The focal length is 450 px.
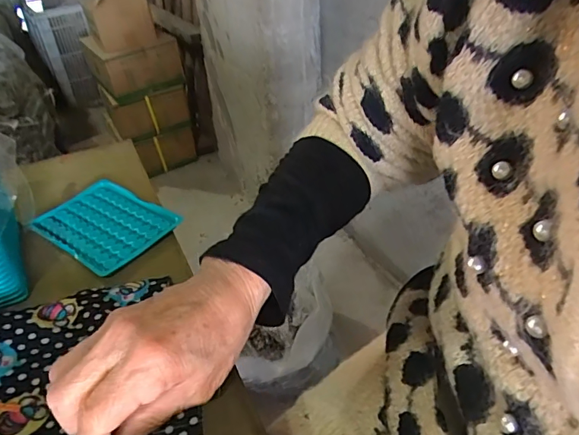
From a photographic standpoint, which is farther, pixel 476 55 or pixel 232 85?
pixel 232 85

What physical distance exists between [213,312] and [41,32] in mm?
2563

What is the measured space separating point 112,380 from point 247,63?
3.879 ft

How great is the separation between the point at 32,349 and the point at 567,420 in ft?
1.02

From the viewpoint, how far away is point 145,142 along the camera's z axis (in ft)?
5.98

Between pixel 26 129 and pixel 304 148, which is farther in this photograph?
pixel 26 129

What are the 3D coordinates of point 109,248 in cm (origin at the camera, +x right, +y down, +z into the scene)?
(-16.5, 2.8, 40.3)

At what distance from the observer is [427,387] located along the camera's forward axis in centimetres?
30.7

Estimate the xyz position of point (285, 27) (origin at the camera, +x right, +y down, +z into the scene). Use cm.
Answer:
(-1.3, -52.9, 122.8)

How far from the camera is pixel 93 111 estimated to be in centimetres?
238.3

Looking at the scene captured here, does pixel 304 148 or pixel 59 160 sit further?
pixel 59 160

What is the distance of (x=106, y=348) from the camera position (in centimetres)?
23.8

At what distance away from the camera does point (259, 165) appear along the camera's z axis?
136.9 centimetres

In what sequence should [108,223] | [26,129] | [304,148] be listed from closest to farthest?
[304,148] → [108,223] → [26,129]

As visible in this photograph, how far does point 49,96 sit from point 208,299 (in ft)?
5.91

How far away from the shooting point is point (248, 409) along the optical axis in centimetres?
28.6

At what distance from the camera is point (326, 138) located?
0.37m

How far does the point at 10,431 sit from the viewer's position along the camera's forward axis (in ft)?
0.88

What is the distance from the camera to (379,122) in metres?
0.33

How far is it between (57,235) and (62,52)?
7.616ft

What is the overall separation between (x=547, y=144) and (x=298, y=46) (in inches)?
47.03

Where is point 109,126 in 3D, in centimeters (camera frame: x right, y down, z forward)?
(-79.9, -40.2, 193.2)

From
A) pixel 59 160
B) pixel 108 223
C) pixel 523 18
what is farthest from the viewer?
pixel 59 160
